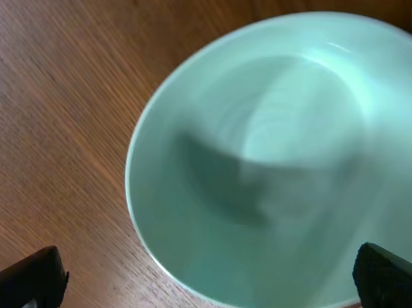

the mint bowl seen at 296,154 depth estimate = 153 mm
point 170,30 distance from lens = 132 mm
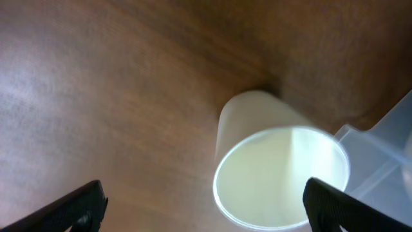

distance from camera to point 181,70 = 173 mm
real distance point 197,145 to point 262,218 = 89 mm
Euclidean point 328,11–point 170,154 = 181 mm
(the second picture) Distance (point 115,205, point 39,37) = 183 mm
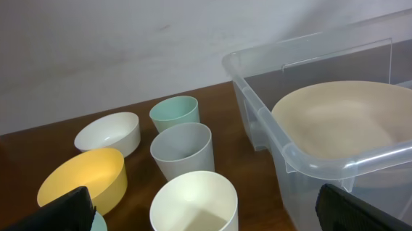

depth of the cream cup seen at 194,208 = 249 mm
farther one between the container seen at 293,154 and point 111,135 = point 111,135
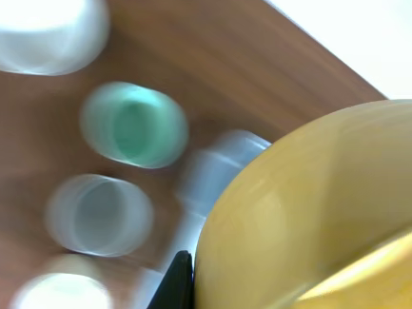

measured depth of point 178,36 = 330 mm
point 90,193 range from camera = 302 mm
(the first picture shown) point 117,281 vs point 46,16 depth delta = 61 mm
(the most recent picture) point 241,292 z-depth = 61 mm
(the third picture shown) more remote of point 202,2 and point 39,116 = point 39,116
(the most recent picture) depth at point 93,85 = 303 mm
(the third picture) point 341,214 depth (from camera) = 79 mm
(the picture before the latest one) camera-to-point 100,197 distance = 300 mm
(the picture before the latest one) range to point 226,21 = 558 mm
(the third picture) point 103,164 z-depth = 387 mm
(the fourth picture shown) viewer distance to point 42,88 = 289 mm
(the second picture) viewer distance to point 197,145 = 205 mm
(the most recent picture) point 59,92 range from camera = 293 mm
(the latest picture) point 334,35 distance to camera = 391 mm
